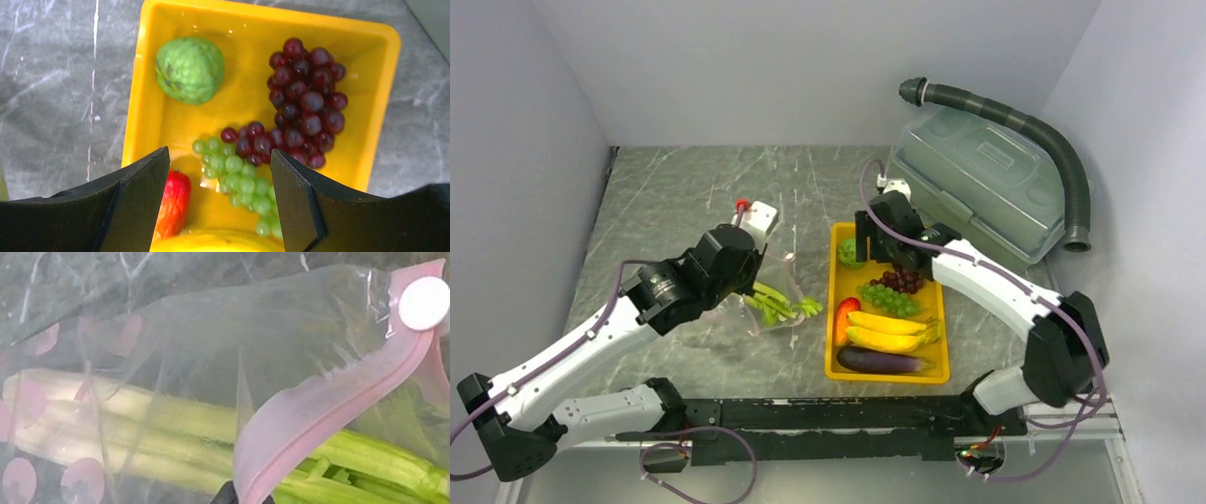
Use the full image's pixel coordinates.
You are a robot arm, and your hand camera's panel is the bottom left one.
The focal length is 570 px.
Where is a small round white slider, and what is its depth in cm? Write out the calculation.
Pixel: (424, 303)
Edges: (428, 277), (428, 328)
Apparent span = 328 - 277 = 51 px
True span: about 1.4 cm
Distance from the camera = focal length * true span / apparent span = 570 * 1.4 / 51 = 15.6 cm
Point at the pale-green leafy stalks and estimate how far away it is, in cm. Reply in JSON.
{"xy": [348, 460], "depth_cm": 23.4}
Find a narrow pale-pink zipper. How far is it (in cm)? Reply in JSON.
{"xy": [313, 411], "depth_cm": 13.0}
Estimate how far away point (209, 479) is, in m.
0.350
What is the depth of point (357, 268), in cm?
37.0
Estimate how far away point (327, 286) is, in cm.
37.3
